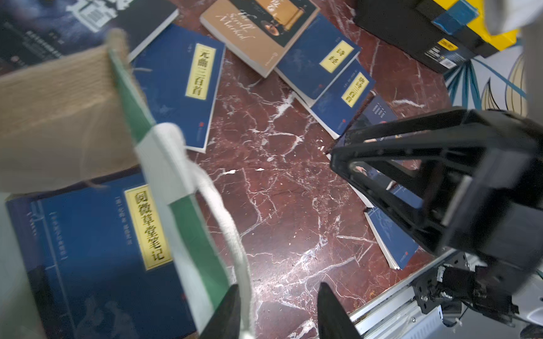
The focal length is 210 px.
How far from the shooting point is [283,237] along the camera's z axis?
36.9cm

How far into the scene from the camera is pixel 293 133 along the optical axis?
0.408 meters

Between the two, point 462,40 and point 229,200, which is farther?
point 462,40

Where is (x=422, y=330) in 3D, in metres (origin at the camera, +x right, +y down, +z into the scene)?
(0.336, 0.335, 0.440)

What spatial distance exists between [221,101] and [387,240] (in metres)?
0.424

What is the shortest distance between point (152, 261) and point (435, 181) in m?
0.289

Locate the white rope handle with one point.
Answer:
[226, 227]

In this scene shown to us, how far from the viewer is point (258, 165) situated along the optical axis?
373 mm

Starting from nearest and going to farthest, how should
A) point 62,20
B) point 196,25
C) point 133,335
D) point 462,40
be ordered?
point 133,335
point 62,20
point 196,25
point 462,40

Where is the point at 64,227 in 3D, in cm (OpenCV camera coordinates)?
(-22.7, 6.0, 23.4)

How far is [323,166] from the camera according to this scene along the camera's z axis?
1.379 feet

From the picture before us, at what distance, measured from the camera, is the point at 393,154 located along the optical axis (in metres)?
0.118

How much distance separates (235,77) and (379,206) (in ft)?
1.118

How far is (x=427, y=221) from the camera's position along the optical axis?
11.1 centimetres

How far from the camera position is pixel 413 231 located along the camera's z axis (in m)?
0.118

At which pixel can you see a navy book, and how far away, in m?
(111, 245), 0.244 m

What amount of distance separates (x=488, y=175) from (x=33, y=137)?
0.242m

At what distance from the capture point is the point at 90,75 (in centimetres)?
11.4

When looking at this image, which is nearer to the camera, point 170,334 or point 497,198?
point 497,198
